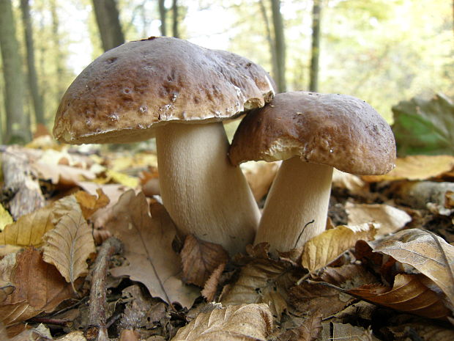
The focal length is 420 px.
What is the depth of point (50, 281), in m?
0.239
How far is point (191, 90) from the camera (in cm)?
23.1
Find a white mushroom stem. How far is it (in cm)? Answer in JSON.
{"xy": [204, 185], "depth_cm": 29.3}
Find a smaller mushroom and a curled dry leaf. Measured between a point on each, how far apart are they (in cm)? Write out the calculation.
Smaller mushroom: at (310, 158), depth ≈ 23.8 cm
Curled dry leaf: at (149, 248), depth ≈ 28.3 cm
Offset in the image plane ≈ 11.7 cm
Depth offset = 28.3 − 23.8 = 4.5 cm
Total distance = √(offset in the image plane² + depth offset²) = √(11.7² + 4.5²) = 12.5 cm
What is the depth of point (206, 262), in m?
0.277
